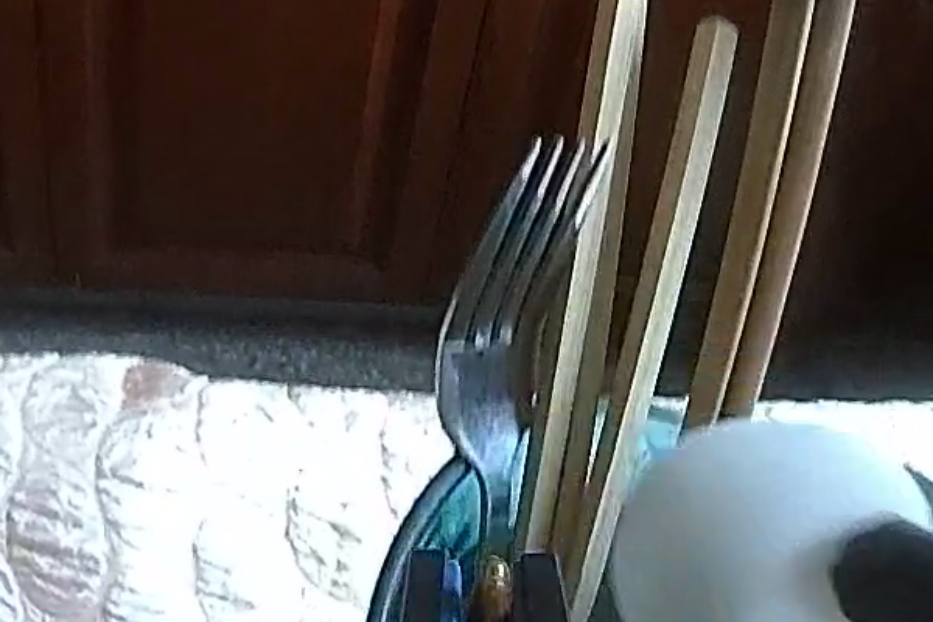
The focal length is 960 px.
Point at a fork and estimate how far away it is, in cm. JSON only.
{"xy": [509, 285], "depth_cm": 16.7}
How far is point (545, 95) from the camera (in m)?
0.884
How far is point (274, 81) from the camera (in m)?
0.838
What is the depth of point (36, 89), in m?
0.802
